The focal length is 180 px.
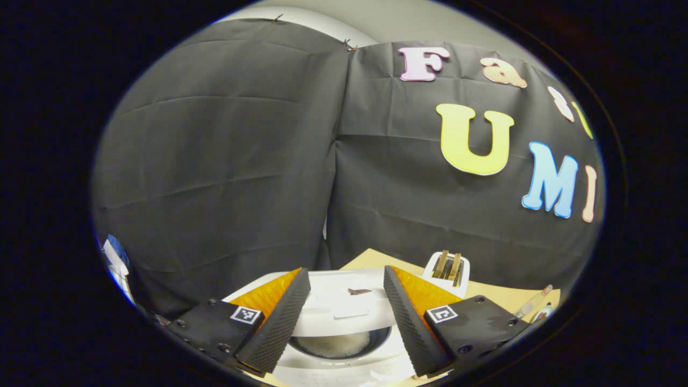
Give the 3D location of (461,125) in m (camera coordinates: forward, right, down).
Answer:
(0.465, 0.424, -0.296)

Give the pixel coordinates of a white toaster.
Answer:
[449, 268]

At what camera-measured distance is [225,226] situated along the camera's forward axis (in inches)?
19.50

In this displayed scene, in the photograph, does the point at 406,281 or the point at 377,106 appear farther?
the point at 377,106

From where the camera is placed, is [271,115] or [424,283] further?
[271,115]

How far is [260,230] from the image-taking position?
0.592 m

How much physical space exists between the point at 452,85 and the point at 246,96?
773 mm

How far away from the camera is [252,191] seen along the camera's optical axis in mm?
541

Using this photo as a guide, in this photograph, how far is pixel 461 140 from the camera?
482mm

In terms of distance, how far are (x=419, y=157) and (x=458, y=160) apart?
154 millimetres

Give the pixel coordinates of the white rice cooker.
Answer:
[344,360]

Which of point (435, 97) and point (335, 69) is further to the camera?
point (335, 69)

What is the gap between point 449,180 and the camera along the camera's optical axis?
0.540m

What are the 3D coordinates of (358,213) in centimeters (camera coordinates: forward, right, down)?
(80.4, 6.2, 8.5)

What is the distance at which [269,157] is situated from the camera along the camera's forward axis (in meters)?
0.550

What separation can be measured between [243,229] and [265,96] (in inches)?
21.95

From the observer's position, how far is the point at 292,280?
11.7 cm

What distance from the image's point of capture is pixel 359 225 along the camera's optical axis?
32.10 inches

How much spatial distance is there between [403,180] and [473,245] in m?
0.420
